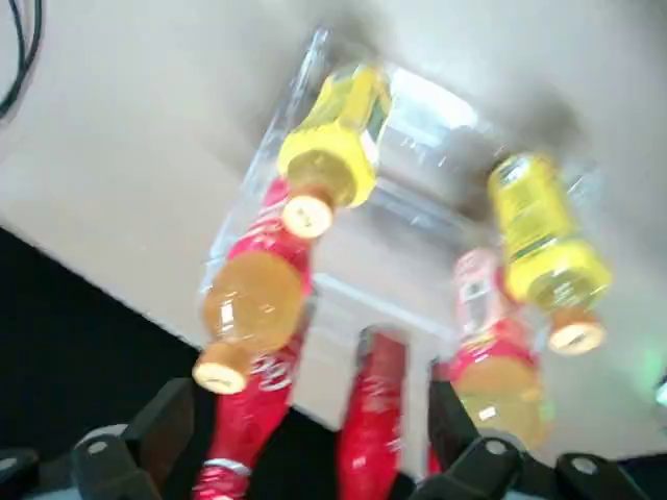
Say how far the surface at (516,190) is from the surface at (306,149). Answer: From the surface at (516,190) to the surface at (306,149) it is 21.0 centimetres.
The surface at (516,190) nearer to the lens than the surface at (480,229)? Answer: yes
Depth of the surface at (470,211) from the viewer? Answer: The distance between the lens and the surface at (470,211) is 46.4 centimetres.
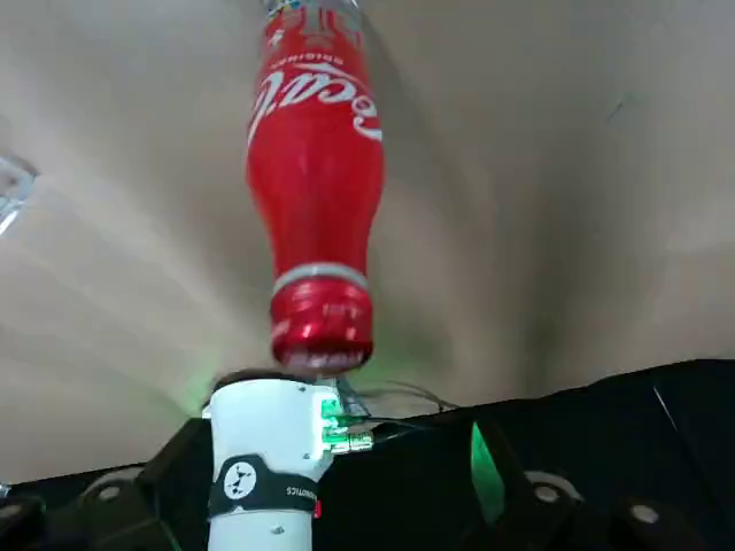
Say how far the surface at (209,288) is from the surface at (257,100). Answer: From the surface at (209,288) to the surface at (257,100) it is 26.7 centimetres.
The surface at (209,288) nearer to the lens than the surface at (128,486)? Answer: no
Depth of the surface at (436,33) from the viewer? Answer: The distance between the lens and the surface at (436,33) is 23.1 centimetres.
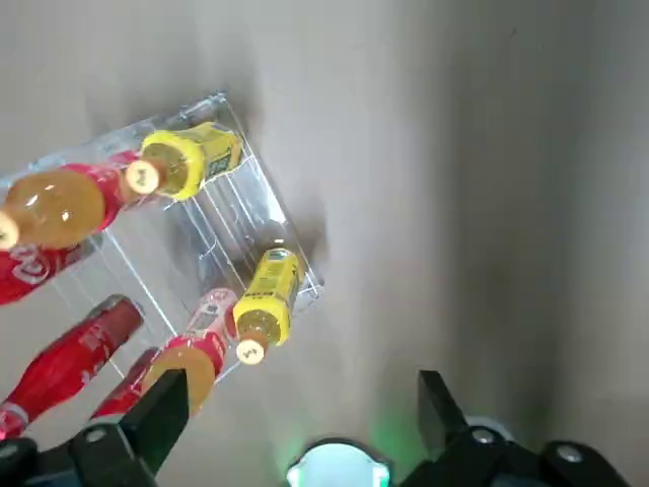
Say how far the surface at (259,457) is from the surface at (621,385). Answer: From the surface at (259,457) to the surface at (621,385) it is 64.3 centimetres.
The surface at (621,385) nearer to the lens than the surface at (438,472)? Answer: no
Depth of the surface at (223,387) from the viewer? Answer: The distance between the lens and the surface at (223,387) is 69.4 centimetres.
